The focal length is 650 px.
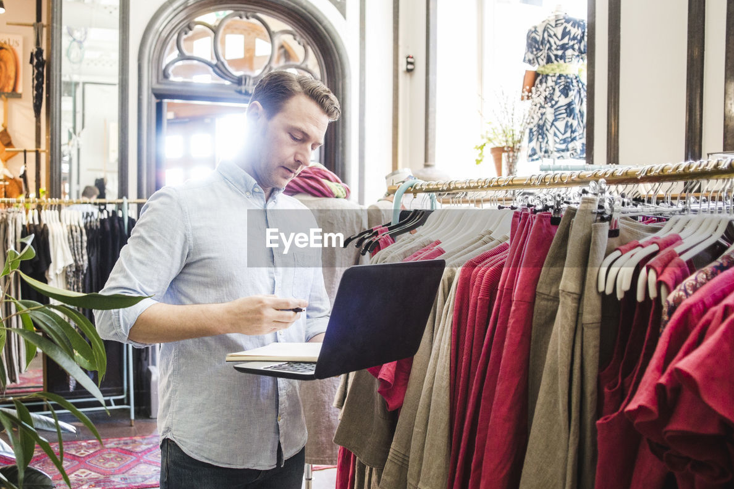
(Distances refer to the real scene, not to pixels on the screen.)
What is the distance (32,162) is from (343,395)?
7439 millimetres

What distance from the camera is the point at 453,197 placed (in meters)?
2.29

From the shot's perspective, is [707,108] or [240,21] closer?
[707,108]

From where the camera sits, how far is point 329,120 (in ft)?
5.38

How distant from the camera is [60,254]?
4005 mm

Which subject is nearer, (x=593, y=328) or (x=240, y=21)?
(x=593, y=328)

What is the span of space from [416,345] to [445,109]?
4.17 meters

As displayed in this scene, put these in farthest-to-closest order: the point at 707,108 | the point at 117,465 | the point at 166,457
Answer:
the point at 117,465 > the point at 707,108 > the point at 166,457

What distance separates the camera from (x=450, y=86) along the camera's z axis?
5.20 m

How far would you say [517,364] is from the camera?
1.19m

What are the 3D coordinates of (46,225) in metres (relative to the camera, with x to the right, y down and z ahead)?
(-2.01, -0.12, 4.05)

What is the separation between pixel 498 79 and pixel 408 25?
38.6 inches

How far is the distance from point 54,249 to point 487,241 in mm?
3282

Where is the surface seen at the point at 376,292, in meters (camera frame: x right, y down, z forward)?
(0.02, 0.08, 1.09)

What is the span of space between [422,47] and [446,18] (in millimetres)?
296

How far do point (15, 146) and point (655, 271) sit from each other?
8.26 metres

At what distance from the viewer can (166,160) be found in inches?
208

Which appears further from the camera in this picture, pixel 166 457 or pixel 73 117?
pixel 73 117

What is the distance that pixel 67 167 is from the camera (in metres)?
4.66

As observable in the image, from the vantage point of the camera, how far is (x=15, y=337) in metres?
3.97

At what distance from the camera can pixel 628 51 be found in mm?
3216

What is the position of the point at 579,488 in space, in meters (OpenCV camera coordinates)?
(0.36, 0.42, 1.10)

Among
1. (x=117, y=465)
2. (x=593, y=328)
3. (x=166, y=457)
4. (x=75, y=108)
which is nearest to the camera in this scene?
(x=593, y=328)
